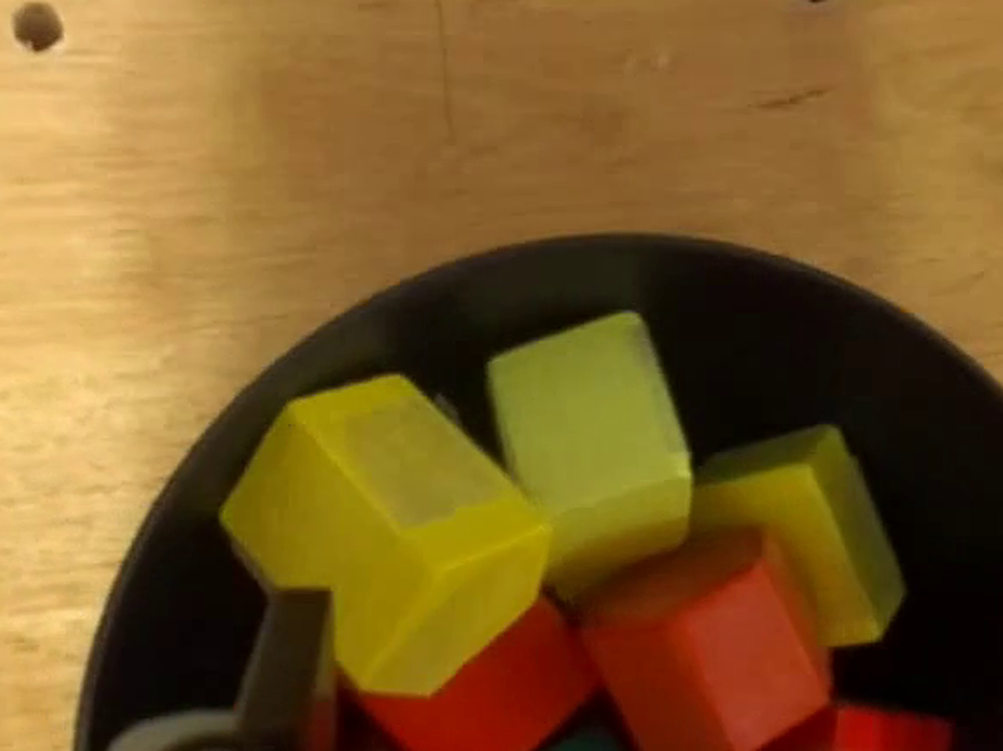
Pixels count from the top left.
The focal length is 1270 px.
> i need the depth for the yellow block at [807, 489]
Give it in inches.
8.4
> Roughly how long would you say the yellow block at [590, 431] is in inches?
1.6
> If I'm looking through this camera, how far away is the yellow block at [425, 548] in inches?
7.3
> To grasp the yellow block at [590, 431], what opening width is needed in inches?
1.1
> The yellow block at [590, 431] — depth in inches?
8.2
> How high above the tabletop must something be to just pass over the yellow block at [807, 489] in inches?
2.1
